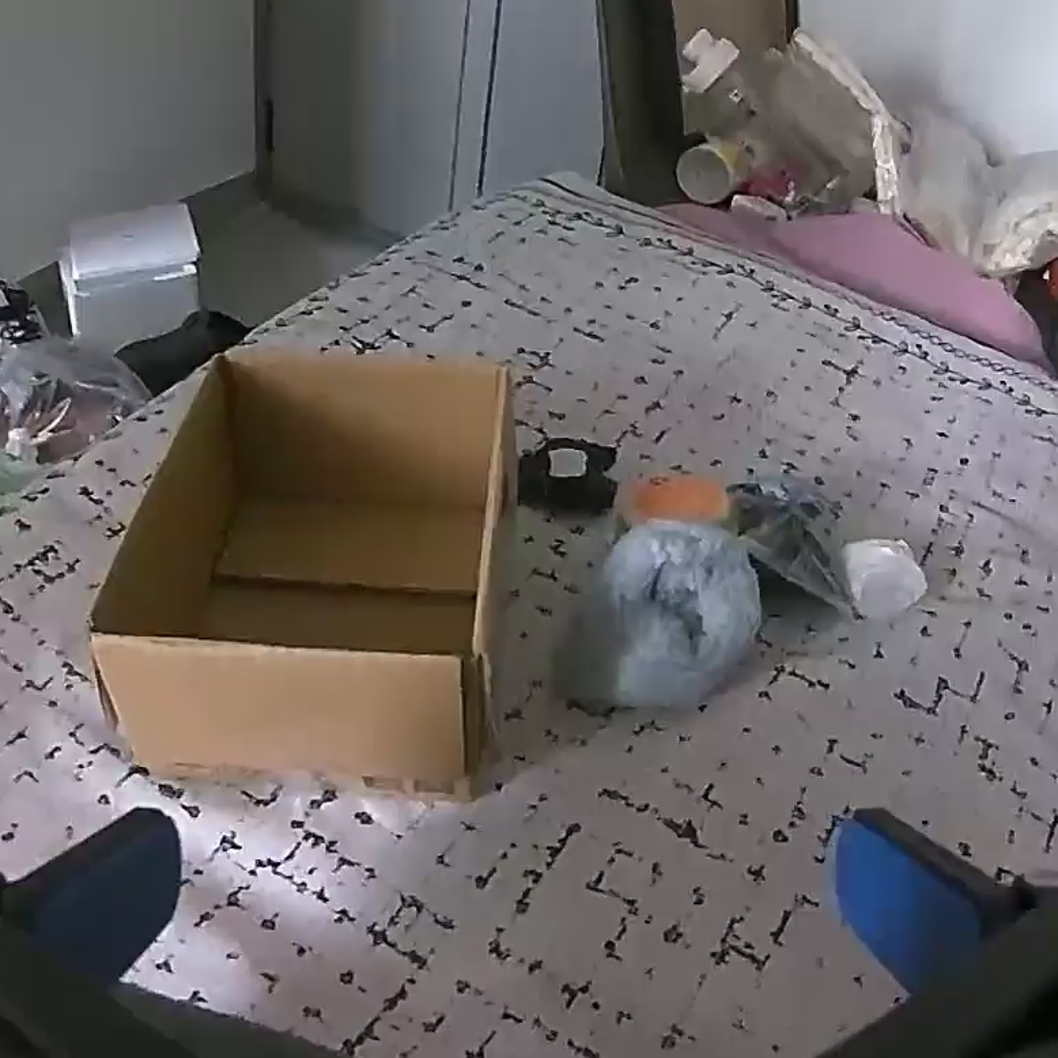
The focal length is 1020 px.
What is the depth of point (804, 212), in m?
0.900
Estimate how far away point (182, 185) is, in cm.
162.6
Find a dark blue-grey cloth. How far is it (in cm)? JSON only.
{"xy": [792, 533], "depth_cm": 50.6}
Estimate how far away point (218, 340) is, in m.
1.339
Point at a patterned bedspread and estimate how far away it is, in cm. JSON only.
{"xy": [662, 866], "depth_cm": 40.4}
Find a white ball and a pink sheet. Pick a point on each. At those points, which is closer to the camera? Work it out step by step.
White ball: pixel (883, 577), depth ≈ 50.2 cm
Pink sheet: pixel (907, 268), depth ≈ 81.3 cm
Comparison: 50.2 < 81.3
Answer: white ball
